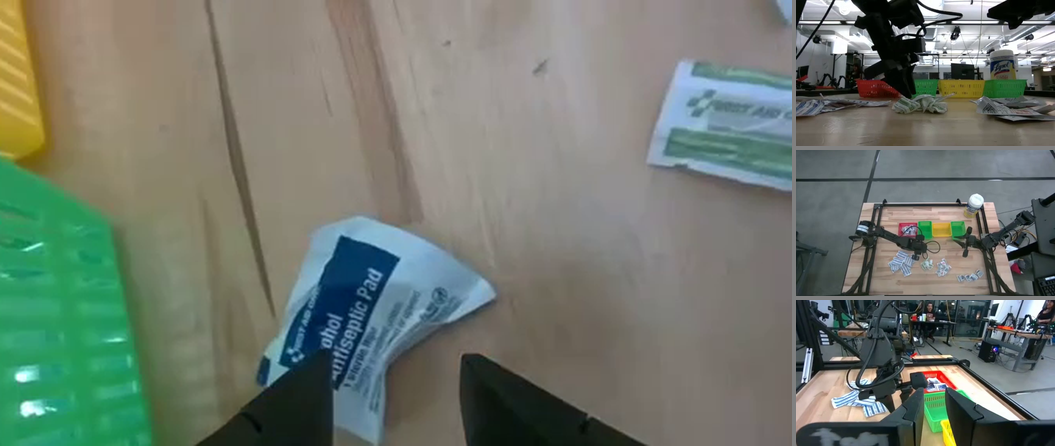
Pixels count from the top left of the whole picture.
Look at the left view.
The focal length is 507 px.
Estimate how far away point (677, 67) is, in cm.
10.6
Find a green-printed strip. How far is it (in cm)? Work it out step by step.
Position in the image: (749, 109)
Opposite edges: (747, 183), (768, 73)
Size in pixels = √((768 − 747)² + (183 − 73)²) = 112 px
Physical size ≈ 2.2 cm
Distance = focal length × physical size / size in pixels = 507 × 2.2 / 112 = 10.0 cm
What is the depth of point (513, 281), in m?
0.12
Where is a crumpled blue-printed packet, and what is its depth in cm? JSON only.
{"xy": [369, 323], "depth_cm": 12.3}
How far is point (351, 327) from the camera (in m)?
0.12
